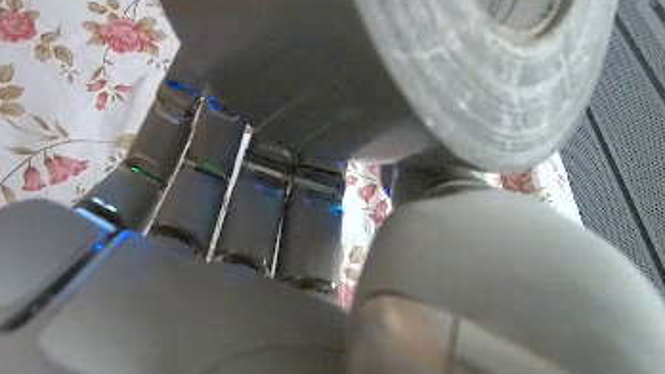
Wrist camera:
1. Of the two, the spot at column 176, row 48 and the spot at column 29, row 37, which one is farther back? Answer in JSON.
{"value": "spot at column 176, row 48"}
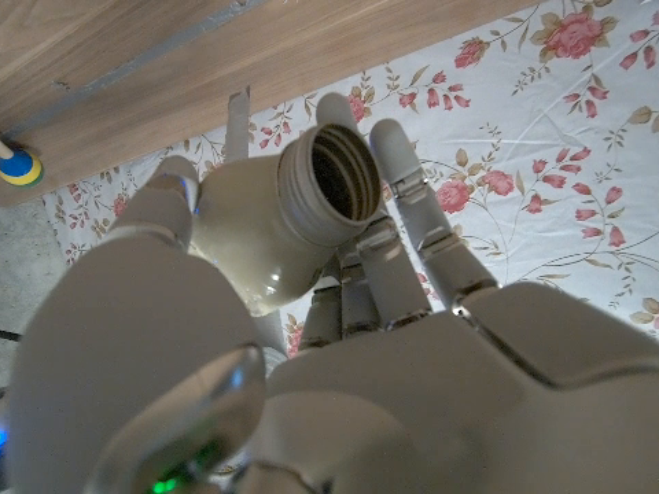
2. Of the two, the spot at column 511, row 65 and the spot at column 102, row 117, which one is farther back? Answer in JSON.
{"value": "spot at column 511, row 65"}
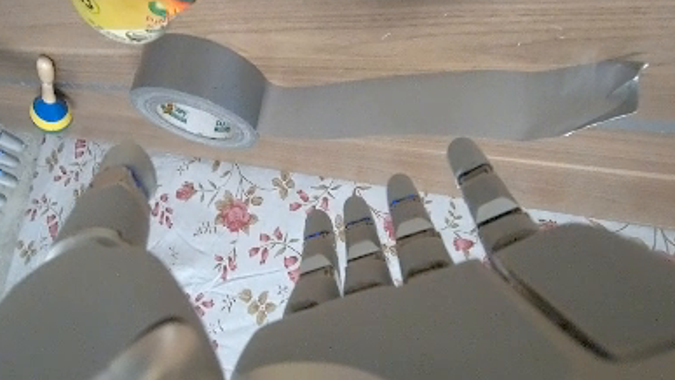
3. Of the two, the spot at column 231, row 142 and the spot at column 234, row 222, which one is farther back? Answer in JSON.
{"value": "spot at column 234, row 222"}
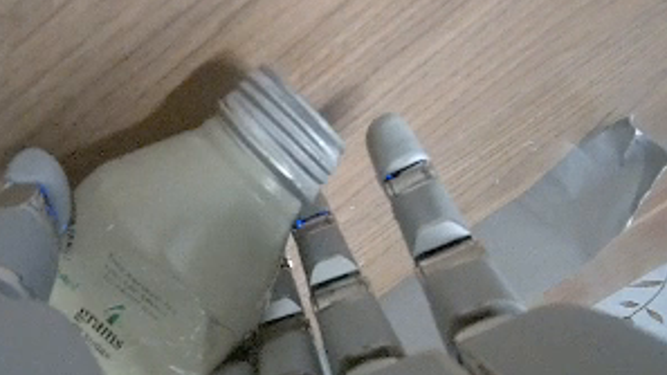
4. Of the two, the spot at column 61, row 55 and the spot at column 117, row 129, which one is farther back? Answer in JSON.
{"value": "spot at column 117, row 129"}
